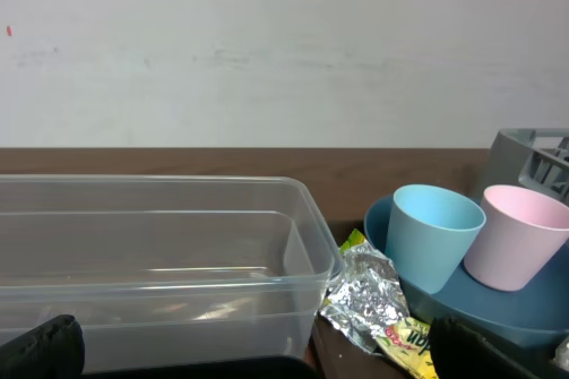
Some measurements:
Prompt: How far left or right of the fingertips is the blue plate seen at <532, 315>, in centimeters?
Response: Best guess: 24.9 centimetres right.

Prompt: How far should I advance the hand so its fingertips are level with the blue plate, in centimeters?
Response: Around 17.9 centimetres forward.

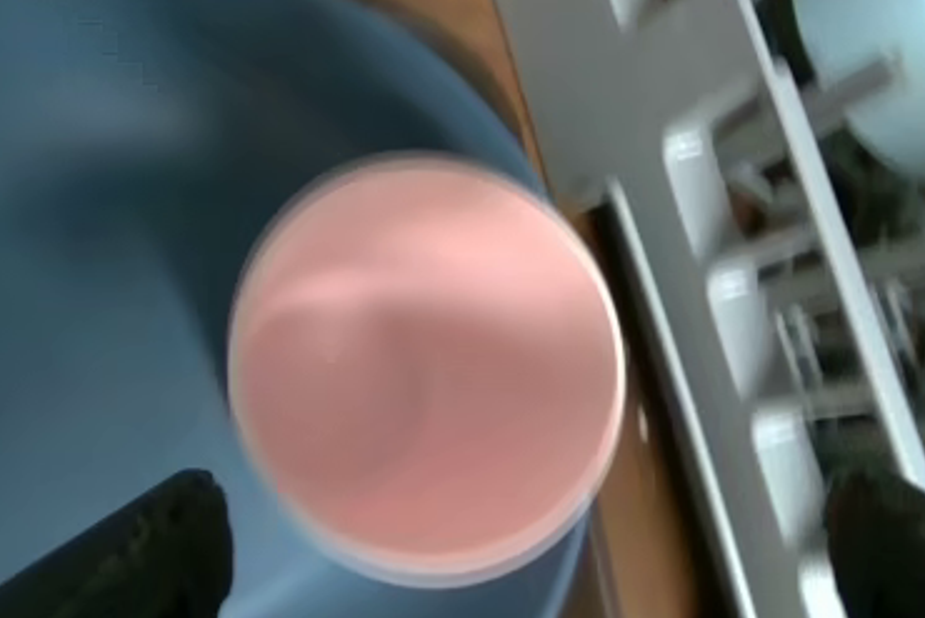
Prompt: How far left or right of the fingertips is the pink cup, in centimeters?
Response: Best guess: 1.8 centimetres left.

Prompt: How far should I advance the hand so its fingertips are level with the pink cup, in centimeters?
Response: Around 5.9 centimetres forward.

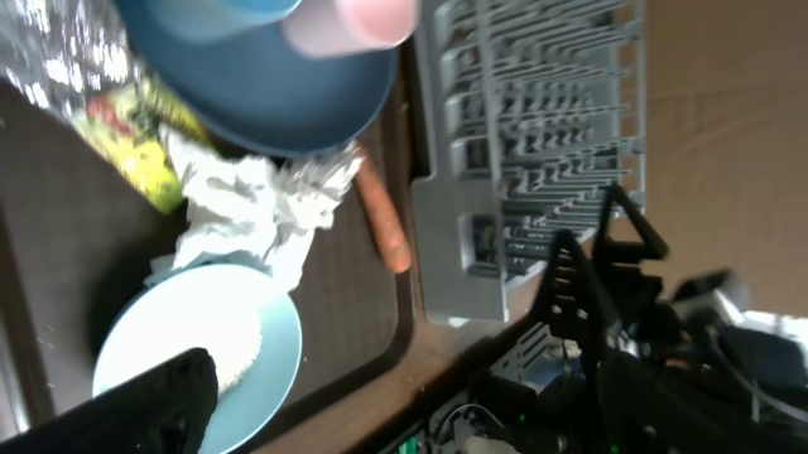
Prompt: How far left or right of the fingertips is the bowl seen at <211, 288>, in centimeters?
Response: Best guess: 13.1 centimetres left.

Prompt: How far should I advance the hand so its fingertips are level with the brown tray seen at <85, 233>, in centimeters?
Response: Around 13.7 centimetres forward.

